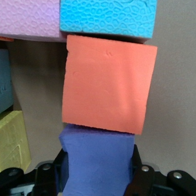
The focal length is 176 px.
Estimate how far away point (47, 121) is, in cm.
19.0
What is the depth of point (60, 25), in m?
0.108
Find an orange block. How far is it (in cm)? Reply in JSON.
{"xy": [108, 88], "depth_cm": 11.7}
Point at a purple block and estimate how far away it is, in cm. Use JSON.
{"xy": [97, 163], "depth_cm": 13.6}
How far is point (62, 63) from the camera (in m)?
0.174
